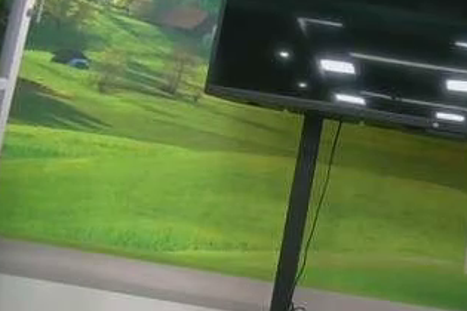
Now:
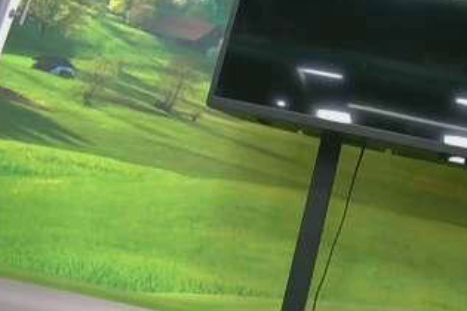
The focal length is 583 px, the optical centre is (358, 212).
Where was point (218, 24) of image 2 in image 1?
[211, 12]
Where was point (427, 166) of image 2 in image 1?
[401, 134]
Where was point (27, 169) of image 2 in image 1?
[56, 151]
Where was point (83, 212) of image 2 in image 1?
[107, 186]
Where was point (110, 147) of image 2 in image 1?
[125, 128]
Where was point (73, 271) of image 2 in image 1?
[103, 236]
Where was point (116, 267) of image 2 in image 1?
[138, 231]
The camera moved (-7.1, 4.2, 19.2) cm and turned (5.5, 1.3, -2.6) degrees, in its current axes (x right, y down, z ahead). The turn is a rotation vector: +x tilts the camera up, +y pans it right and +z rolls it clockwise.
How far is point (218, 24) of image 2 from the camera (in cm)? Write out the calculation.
Same point in image 1: (211, 12)
Lens distortion: small
Corrected for the turn = (211, 12) rotated by (-5.5, -1.3, 2.6) degrees = (209, 65)
Shift in y = 65 - 24 = 41 px
Pixels from centre = 65 - 212 = -147 px
Depth = (focal length * move down - pixels from centre * move ahead) / shift = (583 * 4.2 - (-147) * 19.2) / 41 = (2448.6 - (-2822.4)) / 41 = 5271 / 41 = 128.6 cm
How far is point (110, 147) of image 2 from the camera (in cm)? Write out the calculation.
Same point in image 1: (125, 128)
Lens distortion: small
Corrected for the turn = (125, 128) rotated by (-5.5, -1.3, 2.6) degrees = (115, 173)
Shift in y = 173 - 147 = 26 px
Pixels from centre = 173 - 212 = -39 px
Depth = (focal length * move down - pixels from centre * move ahead) / shift = (583 * 4.2 - (-39) * 19.2) / 26 = (2448.6 - (-748.8)) / 26 = 3197.4 / 26 = 123.0 cm
